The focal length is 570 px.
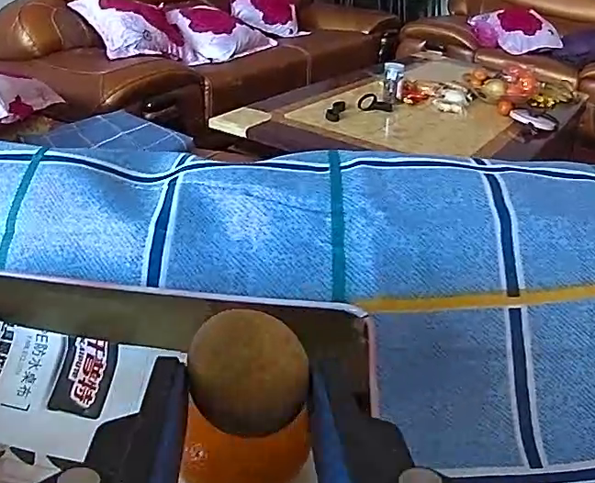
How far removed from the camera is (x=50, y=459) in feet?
0.60

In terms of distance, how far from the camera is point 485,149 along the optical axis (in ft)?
4.54

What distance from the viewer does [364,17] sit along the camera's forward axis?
10.407 ft

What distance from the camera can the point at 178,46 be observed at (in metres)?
2.17

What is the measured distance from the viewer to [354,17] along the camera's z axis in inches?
124.78

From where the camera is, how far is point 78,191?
10.17 inches

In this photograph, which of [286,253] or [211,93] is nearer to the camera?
[286,253]

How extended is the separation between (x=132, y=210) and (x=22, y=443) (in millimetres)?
117

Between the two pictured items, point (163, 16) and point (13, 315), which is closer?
point (13, 315)

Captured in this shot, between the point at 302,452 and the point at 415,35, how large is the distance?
3.28 metres

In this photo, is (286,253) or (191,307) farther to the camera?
(286,253)

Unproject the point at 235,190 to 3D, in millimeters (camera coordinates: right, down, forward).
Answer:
(-29, -24, 263)

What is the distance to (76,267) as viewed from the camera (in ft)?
0.79

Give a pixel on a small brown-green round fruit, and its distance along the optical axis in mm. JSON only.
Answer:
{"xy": [249, 375], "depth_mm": 110}

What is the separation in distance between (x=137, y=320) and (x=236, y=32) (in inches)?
94.11

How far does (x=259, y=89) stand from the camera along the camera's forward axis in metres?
2.29

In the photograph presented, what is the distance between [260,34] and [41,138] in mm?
1509

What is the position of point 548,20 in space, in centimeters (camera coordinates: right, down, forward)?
(159.0, -134.5, 307.5)
